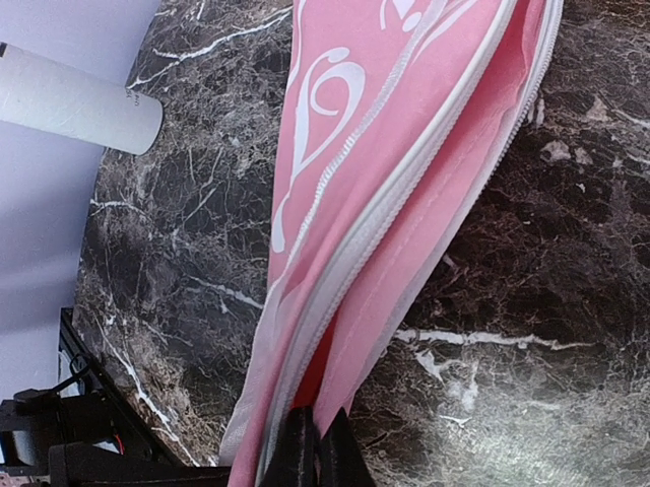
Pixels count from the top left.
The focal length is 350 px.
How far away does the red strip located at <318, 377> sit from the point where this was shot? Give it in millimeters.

92 millimeters

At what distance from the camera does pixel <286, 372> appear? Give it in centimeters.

9 centimeters

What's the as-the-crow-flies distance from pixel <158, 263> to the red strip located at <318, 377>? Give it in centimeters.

26 centimeters

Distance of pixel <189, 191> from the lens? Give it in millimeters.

286 millimeters

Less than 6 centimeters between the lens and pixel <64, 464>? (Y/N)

N

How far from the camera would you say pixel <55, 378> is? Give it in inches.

19 inches

